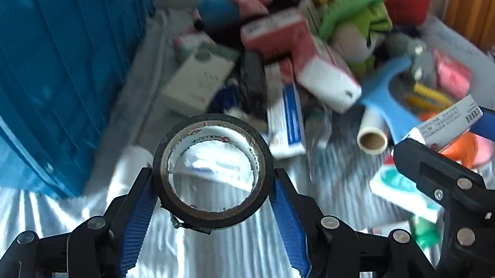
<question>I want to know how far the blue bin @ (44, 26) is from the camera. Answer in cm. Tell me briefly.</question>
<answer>The blue bin @ (44, 26) lies at roughly 17.5cm from the camera.</answer>
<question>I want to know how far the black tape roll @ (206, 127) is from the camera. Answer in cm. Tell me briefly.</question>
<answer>The black tape roll @ (206, 127) lies at roughly 12.1cm from the camera.</answer>
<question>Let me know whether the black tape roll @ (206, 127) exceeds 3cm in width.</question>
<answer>yes</answer>
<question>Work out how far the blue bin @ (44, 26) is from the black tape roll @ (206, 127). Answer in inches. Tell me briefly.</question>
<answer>The real-world distance between the blue bin @ (44, 26) and the black tape roll @ (206, 127) is approximately 6.8in.</answer>
